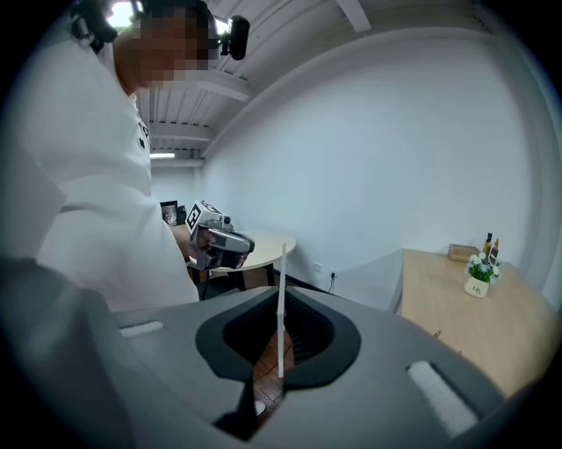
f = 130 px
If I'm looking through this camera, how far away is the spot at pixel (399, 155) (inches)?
27.8

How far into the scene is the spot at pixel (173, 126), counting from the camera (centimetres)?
197.6

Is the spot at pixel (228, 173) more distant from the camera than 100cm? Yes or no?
Yes

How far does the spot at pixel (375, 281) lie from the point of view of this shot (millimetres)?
966

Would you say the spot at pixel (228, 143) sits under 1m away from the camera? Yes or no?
No

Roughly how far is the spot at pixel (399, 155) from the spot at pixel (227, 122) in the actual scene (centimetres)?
276.2

